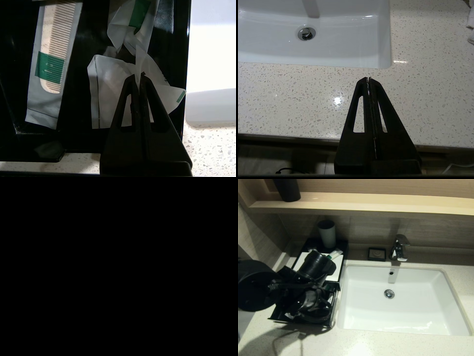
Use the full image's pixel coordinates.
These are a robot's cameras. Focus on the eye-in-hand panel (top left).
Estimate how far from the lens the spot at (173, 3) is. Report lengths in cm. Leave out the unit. 15.4
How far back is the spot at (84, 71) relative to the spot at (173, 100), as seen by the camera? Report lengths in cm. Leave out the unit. 3.4
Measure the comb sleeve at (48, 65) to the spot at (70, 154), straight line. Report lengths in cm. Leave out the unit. 12.8
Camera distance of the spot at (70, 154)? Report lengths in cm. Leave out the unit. 23.3
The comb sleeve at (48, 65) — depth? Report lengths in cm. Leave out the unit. 17.9
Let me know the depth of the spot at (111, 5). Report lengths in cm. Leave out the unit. 15.2
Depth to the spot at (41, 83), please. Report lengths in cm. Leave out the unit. 18.8
